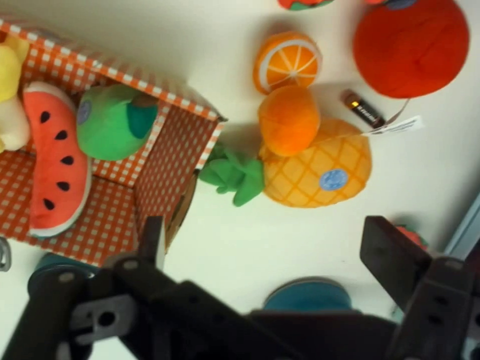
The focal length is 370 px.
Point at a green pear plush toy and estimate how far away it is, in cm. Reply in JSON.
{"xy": [118, 109], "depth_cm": 28.5}
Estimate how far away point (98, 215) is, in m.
0.382
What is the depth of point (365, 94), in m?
0.365
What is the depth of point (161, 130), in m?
0.380
